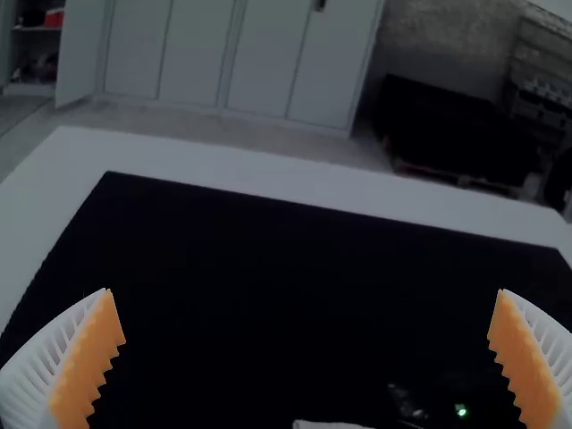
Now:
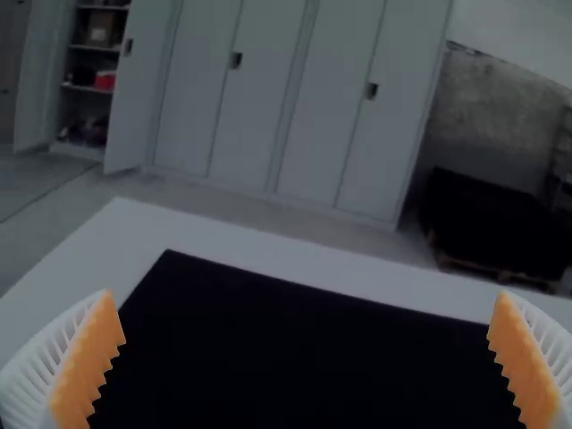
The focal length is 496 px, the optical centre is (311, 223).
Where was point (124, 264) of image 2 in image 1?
[66, 193]
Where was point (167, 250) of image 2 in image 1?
[107, 172]
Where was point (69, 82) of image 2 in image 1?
[19, 25]
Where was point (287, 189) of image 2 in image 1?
[237, 103]
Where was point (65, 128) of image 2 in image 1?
[18, 69]
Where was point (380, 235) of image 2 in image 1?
[334, 144]
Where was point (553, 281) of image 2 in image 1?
[515, 187]
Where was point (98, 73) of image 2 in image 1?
[47, 12]
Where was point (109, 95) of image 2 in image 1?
[58, 31]
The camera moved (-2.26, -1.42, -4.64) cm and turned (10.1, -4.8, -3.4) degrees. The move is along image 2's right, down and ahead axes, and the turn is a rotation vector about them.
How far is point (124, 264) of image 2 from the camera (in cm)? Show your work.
Same point in image 1: (66, 193)
Lens distortion: too large to triangulate
Depth ≈ 87.2 cm
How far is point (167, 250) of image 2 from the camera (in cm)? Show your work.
Same point in image 1: (107, 172)
Lens distortion: too large to triangulate
Depth ≈ 94.3 cm
